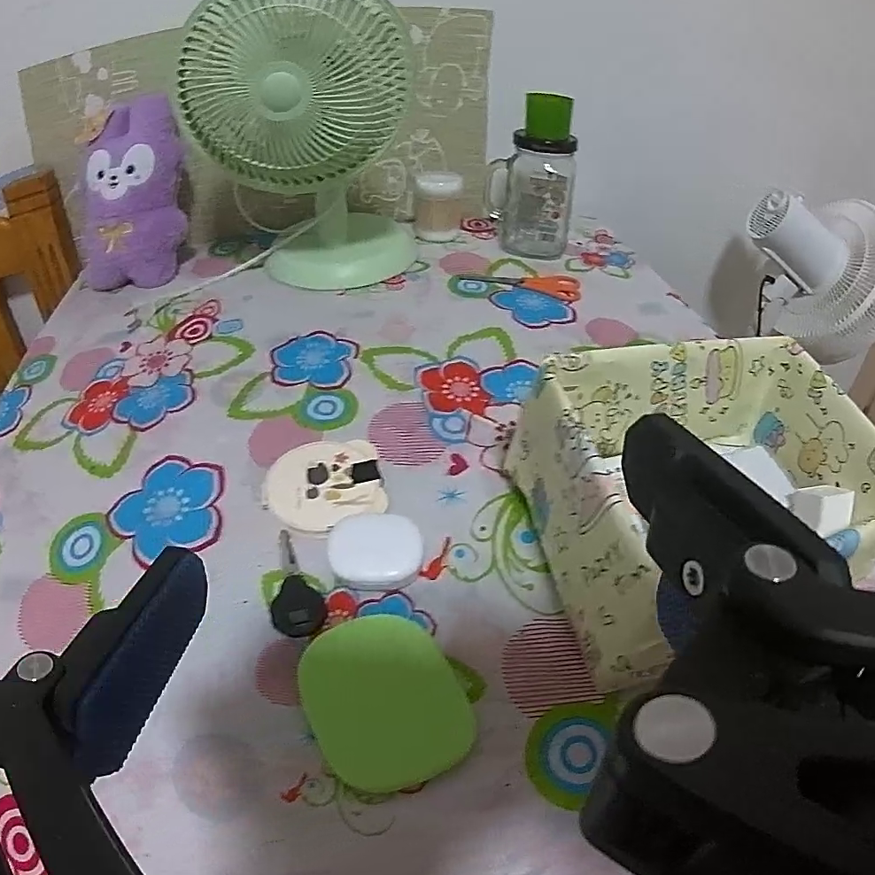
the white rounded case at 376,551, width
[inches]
Approximately 2.1 in
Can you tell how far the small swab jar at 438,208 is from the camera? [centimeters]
Approximately 61.6 cm
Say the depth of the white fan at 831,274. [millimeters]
Approximately 643 mm
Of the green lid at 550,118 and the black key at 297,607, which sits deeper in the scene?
The green lid
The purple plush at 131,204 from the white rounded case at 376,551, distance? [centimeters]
Approximately 47.3 cm
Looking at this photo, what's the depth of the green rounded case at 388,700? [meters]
Approximately 0.229 m
